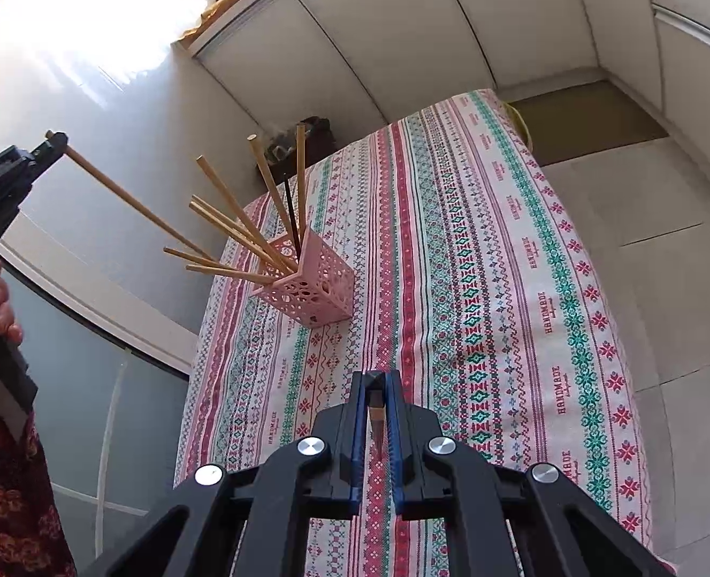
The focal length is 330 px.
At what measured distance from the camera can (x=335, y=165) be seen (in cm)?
59.8

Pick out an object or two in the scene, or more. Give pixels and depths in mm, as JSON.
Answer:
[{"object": "pink perforated holder", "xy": [311, 287], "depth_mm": 336}, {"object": "patterned tablecloth", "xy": [489, 270], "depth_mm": 309}]

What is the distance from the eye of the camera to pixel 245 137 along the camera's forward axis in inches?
38.96

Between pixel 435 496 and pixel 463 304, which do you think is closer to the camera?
pixel 435 496

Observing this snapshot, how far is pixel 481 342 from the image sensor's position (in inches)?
10.70

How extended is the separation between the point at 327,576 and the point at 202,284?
0.678 metres

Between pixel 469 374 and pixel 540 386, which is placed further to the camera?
pixel 469 374

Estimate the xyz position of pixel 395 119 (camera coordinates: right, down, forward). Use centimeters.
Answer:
(12.9, -58.3, 102.2)

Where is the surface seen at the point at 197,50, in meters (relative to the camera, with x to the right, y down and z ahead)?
(-0.534, -0.786, 0.783)

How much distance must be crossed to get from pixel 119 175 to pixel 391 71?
0.827 metres

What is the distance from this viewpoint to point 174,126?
2.415 feet

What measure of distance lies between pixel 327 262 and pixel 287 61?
871mm

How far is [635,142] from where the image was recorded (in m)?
0.576

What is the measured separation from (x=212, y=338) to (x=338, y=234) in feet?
0.928

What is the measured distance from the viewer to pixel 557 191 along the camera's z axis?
26.09 inches

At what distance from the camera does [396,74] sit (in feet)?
2.893

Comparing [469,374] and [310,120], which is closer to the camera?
[469,374]

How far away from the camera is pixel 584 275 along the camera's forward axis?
24.7 centimetres
